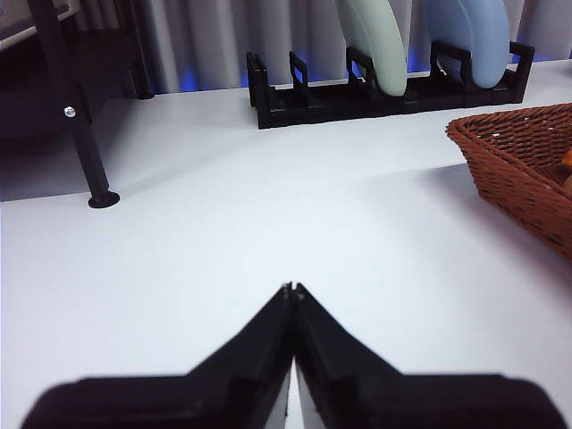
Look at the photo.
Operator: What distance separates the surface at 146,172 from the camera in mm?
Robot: 455
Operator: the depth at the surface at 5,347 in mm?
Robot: 254
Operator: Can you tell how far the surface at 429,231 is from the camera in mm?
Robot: 343
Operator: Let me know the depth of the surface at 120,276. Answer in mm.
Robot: 308
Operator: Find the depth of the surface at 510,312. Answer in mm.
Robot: 265
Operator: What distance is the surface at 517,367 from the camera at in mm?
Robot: 231
